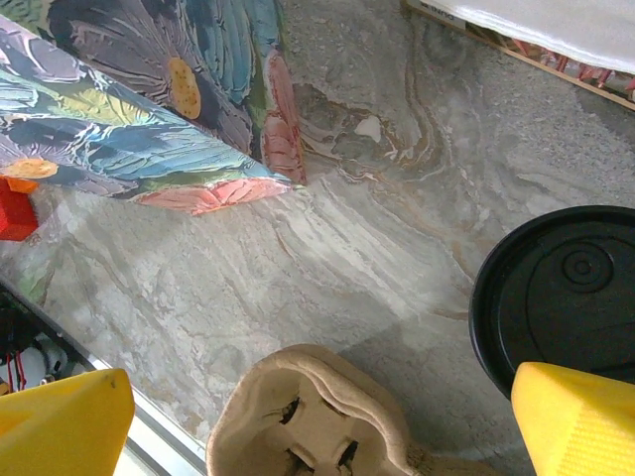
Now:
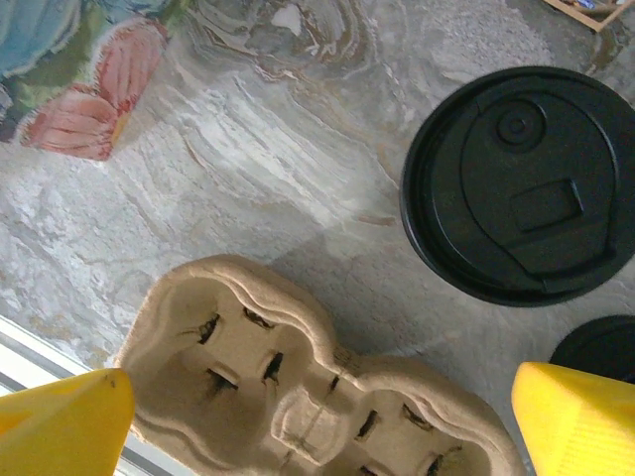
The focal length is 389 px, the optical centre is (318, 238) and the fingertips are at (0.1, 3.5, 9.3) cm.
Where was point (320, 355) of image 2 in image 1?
[393, 455]
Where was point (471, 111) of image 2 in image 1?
[536, 252]
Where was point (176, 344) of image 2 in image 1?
[261, 424]
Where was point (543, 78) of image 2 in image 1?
[610, 223]
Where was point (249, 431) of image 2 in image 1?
out of view
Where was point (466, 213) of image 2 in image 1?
[533, 347]
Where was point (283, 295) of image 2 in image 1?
[359, 391]
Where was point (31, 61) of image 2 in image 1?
[164, 173]
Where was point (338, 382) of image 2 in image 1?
out of view
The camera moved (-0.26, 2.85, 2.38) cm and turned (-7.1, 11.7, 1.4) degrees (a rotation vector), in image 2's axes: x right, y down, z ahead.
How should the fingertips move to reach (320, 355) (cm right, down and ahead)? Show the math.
In image 1: (393, 455)
Lens distortion: small
Without the rotation = (393, 455) rotated by (7.1, -11.7, -1.4) degrees = (315, 391)
Shift in y = 391 - 355 = 36 px
Pixels from centre = 391 - 238 = 153 px
Depth = (focal length * move down - pixels from centre * move ahead) / shift = (389 * 2.85 - 153 * 2.38) / 36 = (1108.65 - 364.14) / 36 = 744.51 / 36 = 20.7 cm
Right of the camera = (x - centre x) * depth / focal length = (320 - 318) * 20.7 / 389 = 0.1 cm
Down from the camera = (y - centre y) * depth / focal length = (355 - 238) * 20.7 / 389 = 6.2 cm
Offset = (right, down, depth) - fingertips = (0.1, 6.2, 20.7) - (0.1, 3.5, 9.3) = (0.0, 2.7, 11.4) cm
Between the fingers? no
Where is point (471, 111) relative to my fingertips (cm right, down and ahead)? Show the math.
In image 1: (536, 252)
Lens distortion: small
Without the rotation = (536, 252) rotated by (7.1, -11.7, -1.4) degrees = (441, 200)
Shift in y = 200 - 111 = 89 px
Pixels from centre = 200 - 238 = -38 px
Depth = (focal length * move down - pixels from centre * move ahead) / shift = (389 * 2.85 - (-38) * 2.38) / 89 = (1108.65 - (-90.44)) / 89 = 1199.09 / 89 = 13.5 cm
Right of the camera = (x - centre x) * depth / focal length = (471 - 318) * 13.5 / 389 = 5.3 cm
Down from the camera = (y - centre y) * depth / focal length = (111 - 238) * 13.5 / 389 = -4.4 cm
Offset = (right, down, depth) - fingertips = (5.3, -4.4, 13.5) - (0.1, 3.5, 9.3) = (5.2, -7.9, 4.2) cm
Between the fingers? no
